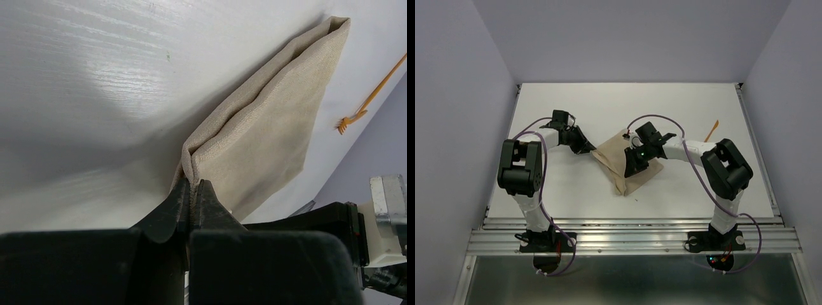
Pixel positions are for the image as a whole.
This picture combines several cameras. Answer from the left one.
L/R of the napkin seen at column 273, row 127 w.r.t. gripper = right
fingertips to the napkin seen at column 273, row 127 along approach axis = 9 centimeters
